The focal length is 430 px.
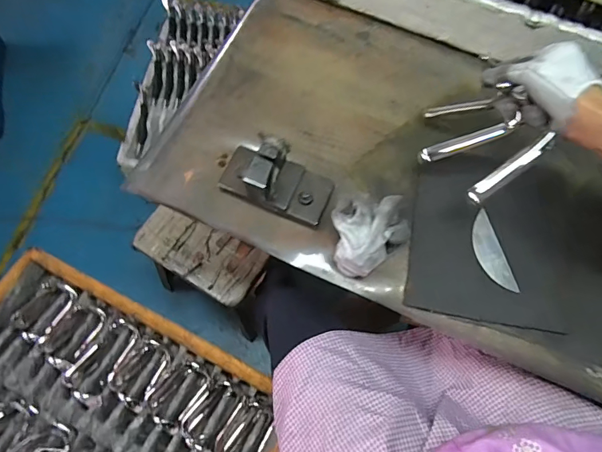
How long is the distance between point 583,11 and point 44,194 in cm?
152.4

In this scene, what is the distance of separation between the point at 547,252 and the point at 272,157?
344 mm

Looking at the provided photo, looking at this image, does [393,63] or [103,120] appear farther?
[103,120]

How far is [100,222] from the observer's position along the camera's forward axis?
4.452 ft

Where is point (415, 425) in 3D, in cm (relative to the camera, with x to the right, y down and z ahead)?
(13.8, 24.1, 51.9)

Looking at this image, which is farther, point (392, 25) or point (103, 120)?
point (103, 120)

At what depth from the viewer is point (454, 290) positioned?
0.495m

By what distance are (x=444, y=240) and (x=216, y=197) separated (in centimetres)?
28.6

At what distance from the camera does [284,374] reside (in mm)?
589

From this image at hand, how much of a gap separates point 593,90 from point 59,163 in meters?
1.584

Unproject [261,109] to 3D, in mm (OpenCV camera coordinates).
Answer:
(-54, -159, 590)

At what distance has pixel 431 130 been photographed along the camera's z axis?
58.3 cm

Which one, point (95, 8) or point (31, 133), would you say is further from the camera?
point (95, 8)

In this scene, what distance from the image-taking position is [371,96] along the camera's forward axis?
0.606 m

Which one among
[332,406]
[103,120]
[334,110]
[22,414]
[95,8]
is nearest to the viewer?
[332,406]

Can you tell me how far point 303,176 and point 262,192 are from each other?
2.25 inches

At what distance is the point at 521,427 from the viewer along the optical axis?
1.439 feet

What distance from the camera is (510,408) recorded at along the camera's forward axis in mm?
536

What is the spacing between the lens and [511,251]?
1.650 feet

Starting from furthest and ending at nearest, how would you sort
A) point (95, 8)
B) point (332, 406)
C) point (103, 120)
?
point (95, 8)
point (103, 120)
point (332, 406)

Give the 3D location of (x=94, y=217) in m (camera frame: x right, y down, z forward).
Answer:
(-0.653, -0.027, 1.361)

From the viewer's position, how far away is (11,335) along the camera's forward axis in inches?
28.77

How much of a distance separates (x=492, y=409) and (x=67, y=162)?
4.863 ft
